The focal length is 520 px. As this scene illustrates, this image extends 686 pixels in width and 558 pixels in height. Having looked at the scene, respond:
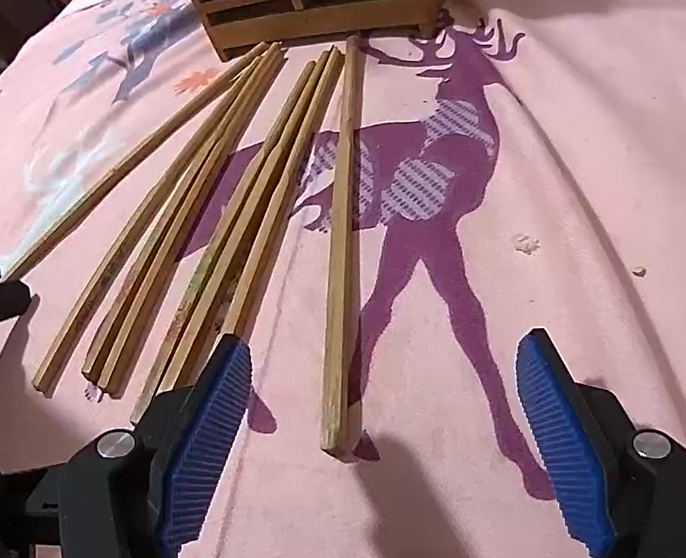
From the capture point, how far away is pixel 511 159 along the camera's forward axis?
0.180 metres

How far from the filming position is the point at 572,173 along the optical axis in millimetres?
167

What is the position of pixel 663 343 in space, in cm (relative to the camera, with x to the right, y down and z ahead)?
(8.9, 2.1, 12.6)

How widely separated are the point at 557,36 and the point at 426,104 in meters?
0.075

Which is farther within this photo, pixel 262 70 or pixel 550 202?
pixel 262 70

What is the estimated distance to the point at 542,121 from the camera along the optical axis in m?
0.184

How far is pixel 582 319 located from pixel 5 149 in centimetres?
41.4

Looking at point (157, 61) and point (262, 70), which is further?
point (157, 61)

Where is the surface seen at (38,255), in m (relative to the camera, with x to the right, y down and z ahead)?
(-0.164, -0.007, 0.246)

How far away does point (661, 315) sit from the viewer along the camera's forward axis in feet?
0.427

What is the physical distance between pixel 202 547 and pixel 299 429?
4.9 centimetres

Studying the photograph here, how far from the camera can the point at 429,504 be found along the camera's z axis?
0.128m

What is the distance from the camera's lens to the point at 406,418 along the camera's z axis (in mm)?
144

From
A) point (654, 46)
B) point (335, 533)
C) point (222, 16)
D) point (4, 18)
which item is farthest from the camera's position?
point (4, 18)

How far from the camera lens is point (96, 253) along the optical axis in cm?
23.1

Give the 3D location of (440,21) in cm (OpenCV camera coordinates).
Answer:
(5.1, -13.7, 25.1)

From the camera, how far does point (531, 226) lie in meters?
0.162

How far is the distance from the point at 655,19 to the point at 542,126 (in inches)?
4.04

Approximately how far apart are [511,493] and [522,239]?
0.080 metres

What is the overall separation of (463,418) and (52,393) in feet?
0.536

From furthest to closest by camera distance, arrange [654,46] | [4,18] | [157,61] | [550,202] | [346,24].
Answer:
1. [4,18]
2. [157,61]
3. [346,24]
4. [654,46]
5. [550,202]

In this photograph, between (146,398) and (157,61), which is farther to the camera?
(157,61)

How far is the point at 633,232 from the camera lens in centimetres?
14.7
